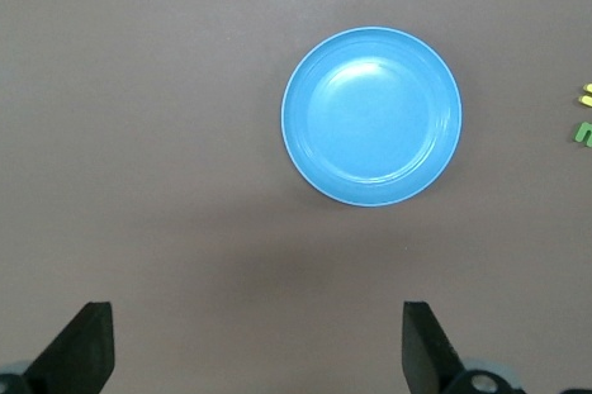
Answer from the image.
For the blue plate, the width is 19.6 centimetres.
